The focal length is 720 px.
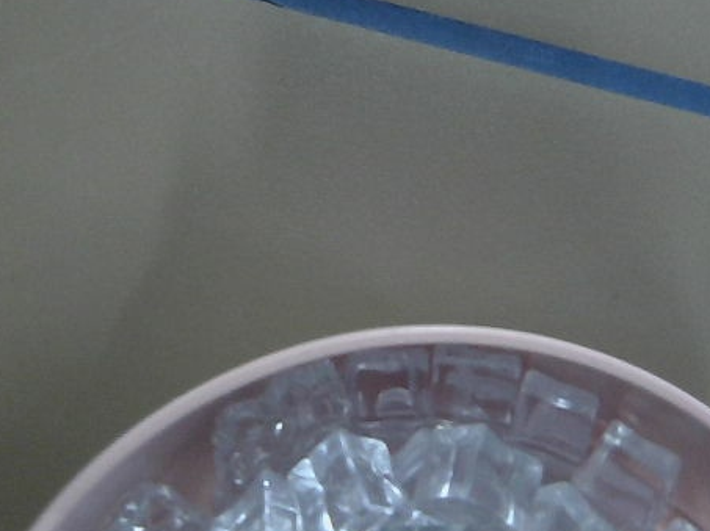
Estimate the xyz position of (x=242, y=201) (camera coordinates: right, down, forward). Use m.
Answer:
(-0.037, -0.021, 0.238)

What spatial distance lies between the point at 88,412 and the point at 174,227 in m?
0.07

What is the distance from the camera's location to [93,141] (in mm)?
234

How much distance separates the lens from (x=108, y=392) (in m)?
0.24

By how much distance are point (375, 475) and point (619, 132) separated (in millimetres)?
138

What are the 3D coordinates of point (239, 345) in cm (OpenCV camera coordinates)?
(-3.8, 2.6, 24.3)

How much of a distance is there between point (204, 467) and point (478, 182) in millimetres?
123

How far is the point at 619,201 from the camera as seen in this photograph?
242 mm

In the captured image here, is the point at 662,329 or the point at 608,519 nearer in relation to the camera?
the point at 608,519

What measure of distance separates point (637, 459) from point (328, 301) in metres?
0.10

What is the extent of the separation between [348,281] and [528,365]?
2.94 inches

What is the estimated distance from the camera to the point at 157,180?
23.6 cm

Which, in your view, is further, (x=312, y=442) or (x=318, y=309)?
(x=318, y=309)

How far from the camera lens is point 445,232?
24.1 centimetres

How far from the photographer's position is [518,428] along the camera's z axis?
7.57 inches

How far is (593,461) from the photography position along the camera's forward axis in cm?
19.2

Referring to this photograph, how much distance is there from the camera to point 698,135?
24.0cm

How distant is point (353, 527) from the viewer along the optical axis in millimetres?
188

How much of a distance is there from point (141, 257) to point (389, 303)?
8.3 centimetres

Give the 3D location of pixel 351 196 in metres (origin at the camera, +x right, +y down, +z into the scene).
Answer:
(-0.001, -0.023, 0.239)

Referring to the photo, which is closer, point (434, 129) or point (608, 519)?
point (608, 519)
